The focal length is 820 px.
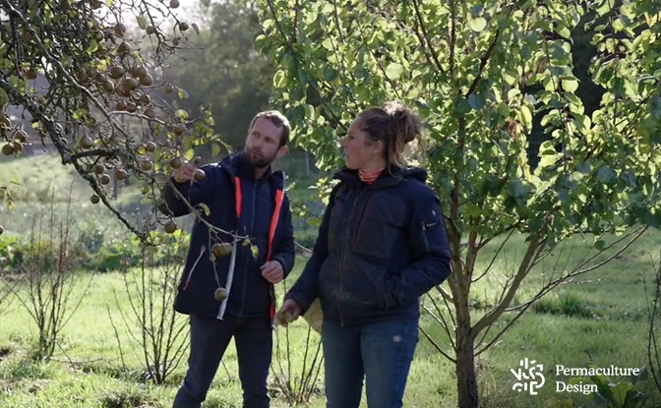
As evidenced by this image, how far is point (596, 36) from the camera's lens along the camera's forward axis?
14.4 ft

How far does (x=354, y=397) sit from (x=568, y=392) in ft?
7.83

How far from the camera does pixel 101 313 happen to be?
8.83 metres

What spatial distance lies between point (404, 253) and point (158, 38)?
1301 millimetres

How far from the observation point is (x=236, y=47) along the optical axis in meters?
30.0

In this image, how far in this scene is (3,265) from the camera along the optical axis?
449 inches

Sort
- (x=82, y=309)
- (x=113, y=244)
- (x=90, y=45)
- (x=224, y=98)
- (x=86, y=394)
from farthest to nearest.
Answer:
(x=224, y=98), (x=113, y=244), (x=82, y=309), (x=86, y=394), (x=90, y=45)

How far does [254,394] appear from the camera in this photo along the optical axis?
3.81 m

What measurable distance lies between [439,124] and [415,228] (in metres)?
0.89

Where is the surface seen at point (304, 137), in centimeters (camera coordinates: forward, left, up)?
(429, 14, 35)

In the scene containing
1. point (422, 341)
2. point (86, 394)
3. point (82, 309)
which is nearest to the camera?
point (86, 394)

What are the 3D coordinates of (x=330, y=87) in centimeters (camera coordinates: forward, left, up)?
(439, 0, 63)

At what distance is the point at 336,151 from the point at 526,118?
0.95 m

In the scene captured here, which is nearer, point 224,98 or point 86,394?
point 86,394

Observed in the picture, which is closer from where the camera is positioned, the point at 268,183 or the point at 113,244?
the point at 268,183

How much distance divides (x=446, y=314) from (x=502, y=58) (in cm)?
535

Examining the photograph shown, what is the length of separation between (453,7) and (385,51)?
562 mm

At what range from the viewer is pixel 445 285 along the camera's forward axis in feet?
28.7

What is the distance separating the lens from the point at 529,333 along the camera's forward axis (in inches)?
292

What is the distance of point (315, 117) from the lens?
13.9 feet

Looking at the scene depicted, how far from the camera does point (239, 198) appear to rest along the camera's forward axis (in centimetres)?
368

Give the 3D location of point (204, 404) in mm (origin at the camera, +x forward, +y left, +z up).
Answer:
(5174, 800, -1270)

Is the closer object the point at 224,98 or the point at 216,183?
the point at 216,183
